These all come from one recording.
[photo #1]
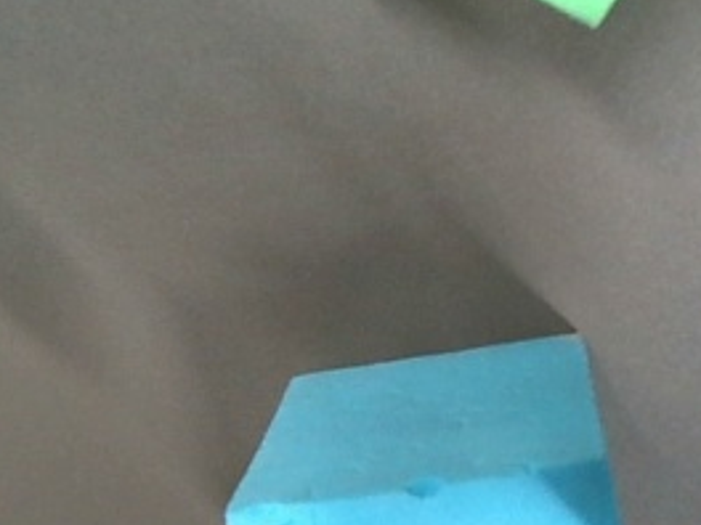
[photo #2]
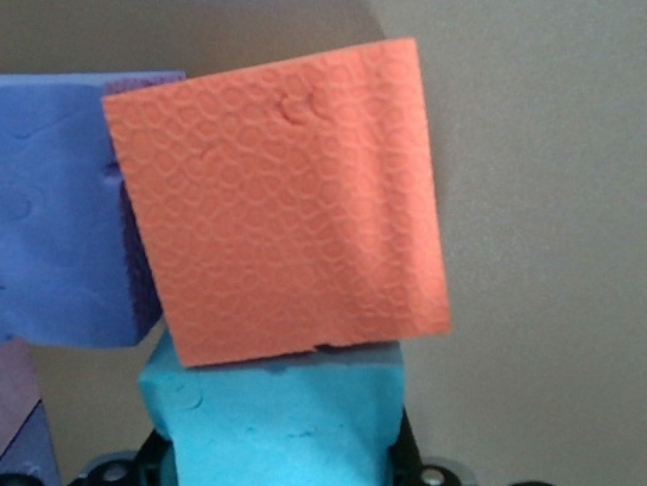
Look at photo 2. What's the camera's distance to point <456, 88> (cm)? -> 15 cm
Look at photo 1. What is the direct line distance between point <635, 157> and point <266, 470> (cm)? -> 9 cm
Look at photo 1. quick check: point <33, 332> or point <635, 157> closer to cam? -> point <635, 157>
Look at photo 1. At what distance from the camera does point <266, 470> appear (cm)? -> 18 cm
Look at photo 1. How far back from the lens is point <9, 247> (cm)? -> 22 cm
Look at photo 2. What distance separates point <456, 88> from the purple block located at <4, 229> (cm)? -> 12 cm
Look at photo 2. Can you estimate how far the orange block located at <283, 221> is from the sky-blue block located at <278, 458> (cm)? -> 6 cm
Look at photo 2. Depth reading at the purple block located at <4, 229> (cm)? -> 11 cm
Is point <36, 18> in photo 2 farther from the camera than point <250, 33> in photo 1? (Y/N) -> N
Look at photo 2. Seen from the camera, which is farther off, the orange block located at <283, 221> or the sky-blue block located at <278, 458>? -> the sky-blue block
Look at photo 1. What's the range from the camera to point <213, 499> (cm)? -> 23 cm
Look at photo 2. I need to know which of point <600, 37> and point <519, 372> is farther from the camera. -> point <519, 372>
